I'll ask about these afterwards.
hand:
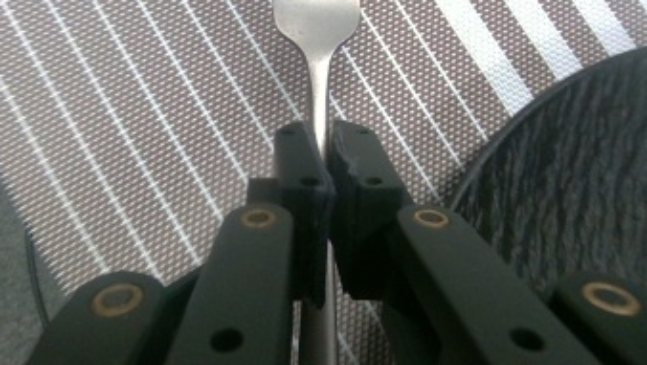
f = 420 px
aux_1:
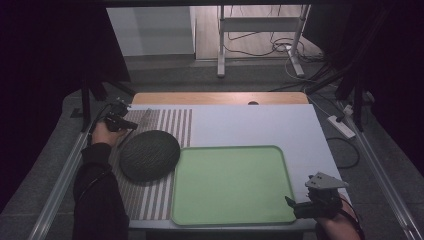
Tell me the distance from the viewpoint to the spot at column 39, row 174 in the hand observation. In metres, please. approximately 0.113 metres
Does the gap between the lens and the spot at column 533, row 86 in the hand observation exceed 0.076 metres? yes
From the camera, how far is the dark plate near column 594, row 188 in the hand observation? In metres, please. approximately 0.127 metres
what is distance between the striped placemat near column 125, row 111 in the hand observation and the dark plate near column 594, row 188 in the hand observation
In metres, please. approximately 0.140 metres
